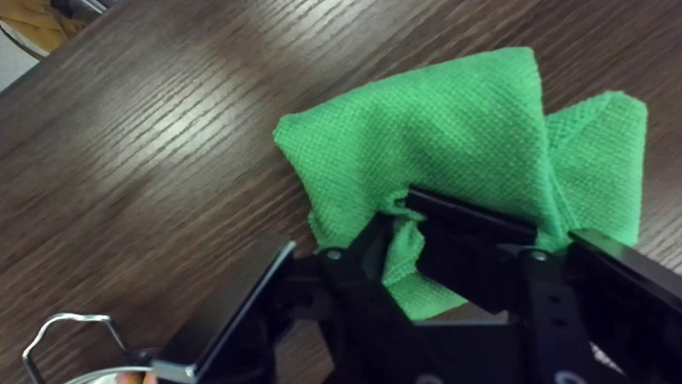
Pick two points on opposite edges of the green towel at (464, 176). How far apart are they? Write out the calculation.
Real size: about 12.0 cm
Opposite edges: (312, 231), (647, 112)
Apparent size = sqrt((647 - 312)^2 + (231 - 112)^2) = 356 px
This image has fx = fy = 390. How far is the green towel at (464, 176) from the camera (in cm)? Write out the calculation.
Distance from the camera = focal length * real size / apparent size = 390 * 12.0 / 356 = 13.1 cm
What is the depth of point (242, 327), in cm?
9.8
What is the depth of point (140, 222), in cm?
16.9
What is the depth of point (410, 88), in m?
0.13
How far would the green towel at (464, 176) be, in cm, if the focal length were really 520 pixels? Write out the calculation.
Distance from the camera = focal length * real size / apparent size = 520 * 12.0 / 356 = 17.5 cm
